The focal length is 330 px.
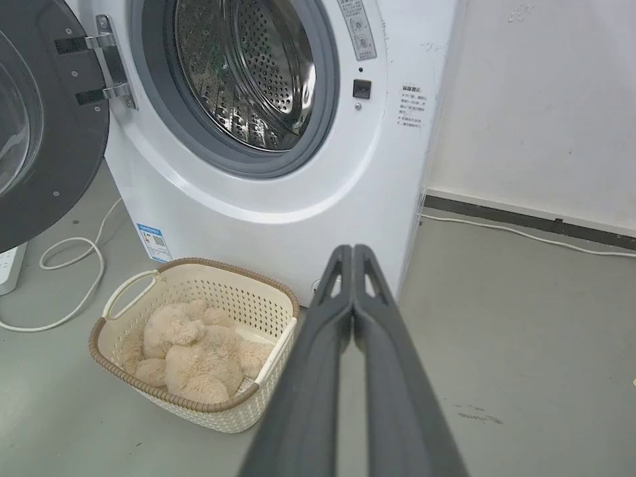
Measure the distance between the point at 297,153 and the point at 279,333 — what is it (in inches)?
13.92

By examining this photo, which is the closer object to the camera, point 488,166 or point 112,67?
point 112,67

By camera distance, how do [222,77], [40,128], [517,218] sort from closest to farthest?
[40,128] < [222,77] < [517,218]

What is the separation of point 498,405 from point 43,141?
0.858 m

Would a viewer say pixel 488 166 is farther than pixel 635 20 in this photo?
Yes

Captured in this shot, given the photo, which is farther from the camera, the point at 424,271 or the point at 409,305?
the point at 424,271

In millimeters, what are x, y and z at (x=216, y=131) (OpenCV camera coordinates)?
(-186, -197, 609)

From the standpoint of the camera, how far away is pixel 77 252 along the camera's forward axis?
0.911 metres

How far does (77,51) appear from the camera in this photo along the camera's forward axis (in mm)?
484

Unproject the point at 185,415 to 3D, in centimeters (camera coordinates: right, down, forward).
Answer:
(-20.1, 27.0, 50.8)

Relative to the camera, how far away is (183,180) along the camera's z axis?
2.068 feet

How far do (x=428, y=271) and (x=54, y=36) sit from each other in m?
0.833

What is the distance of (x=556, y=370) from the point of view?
0.602 metres

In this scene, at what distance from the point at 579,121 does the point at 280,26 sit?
75.3 centimetres

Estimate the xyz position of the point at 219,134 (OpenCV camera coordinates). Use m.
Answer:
(-0.180, -0.192, 0.609)

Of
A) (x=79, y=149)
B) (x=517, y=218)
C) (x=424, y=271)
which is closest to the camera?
(x=79, y=149)

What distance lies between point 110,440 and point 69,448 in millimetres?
64

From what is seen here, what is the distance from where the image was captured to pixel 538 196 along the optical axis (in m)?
0.875

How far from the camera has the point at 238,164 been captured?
22.23 inches

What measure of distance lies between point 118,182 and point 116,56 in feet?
0.845

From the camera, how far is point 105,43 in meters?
0.506

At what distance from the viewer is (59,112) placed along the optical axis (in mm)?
497

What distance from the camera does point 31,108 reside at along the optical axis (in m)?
0.454
